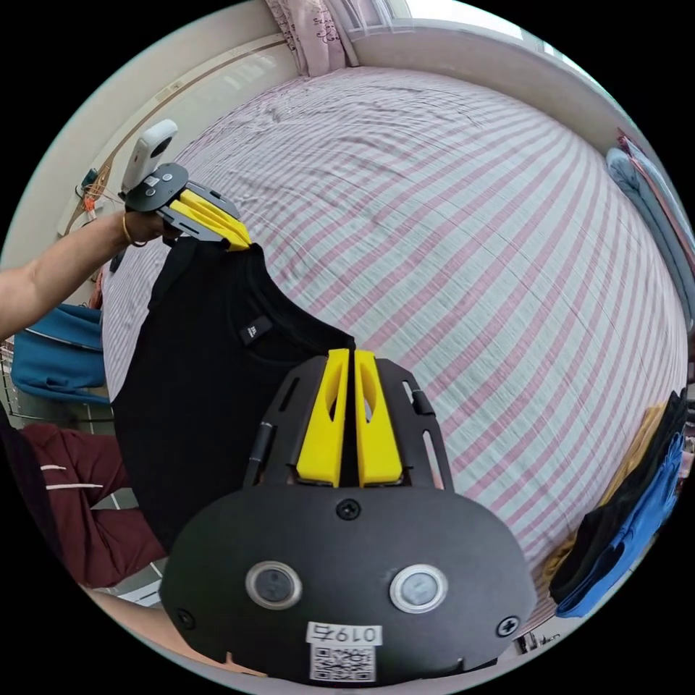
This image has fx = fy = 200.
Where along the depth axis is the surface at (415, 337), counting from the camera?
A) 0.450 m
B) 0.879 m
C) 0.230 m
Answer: C
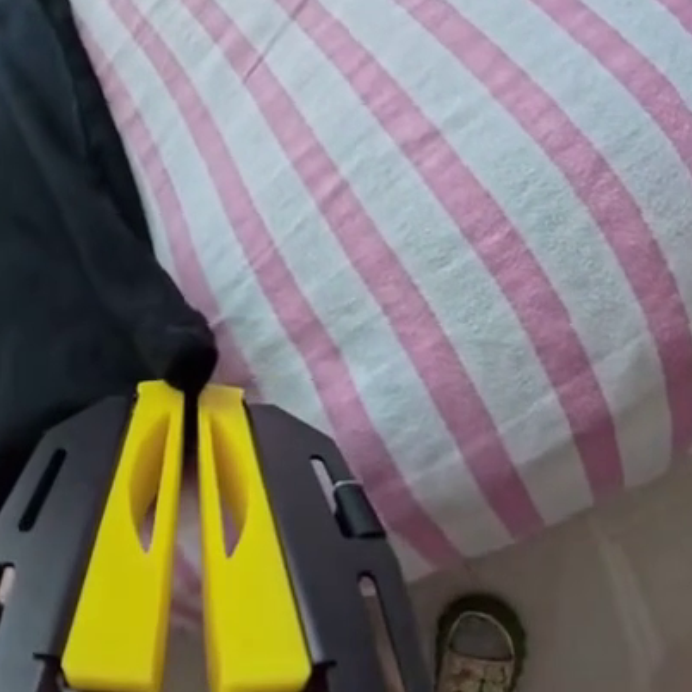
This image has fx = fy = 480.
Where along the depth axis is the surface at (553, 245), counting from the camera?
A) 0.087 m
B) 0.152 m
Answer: B
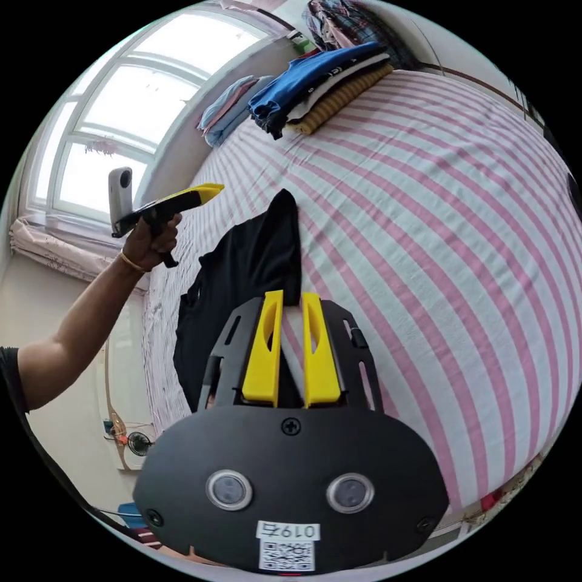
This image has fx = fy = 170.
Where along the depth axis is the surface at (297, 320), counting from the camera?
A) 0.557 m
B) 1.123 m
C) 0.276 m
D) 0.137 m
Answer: C
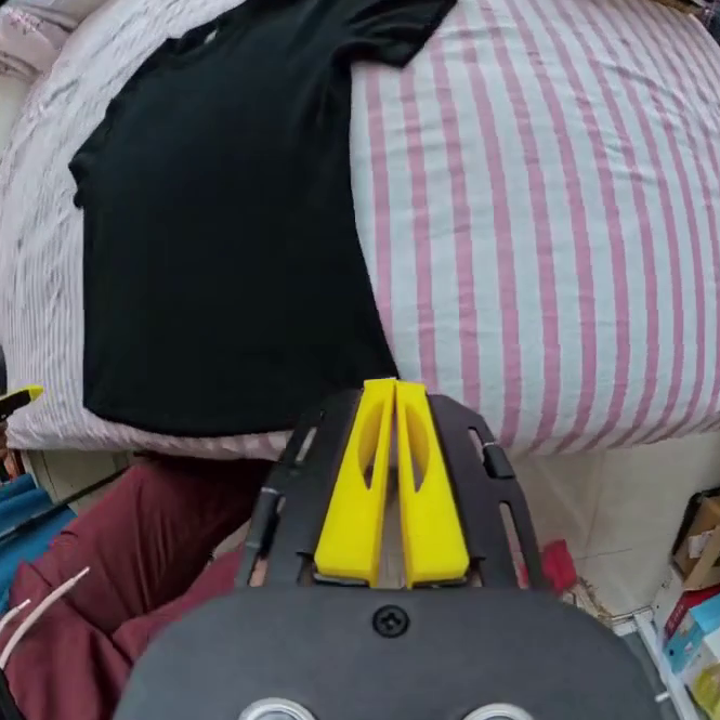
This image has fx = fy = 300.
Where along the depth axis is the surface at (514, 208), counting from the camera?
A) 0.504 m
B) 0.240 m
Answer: B
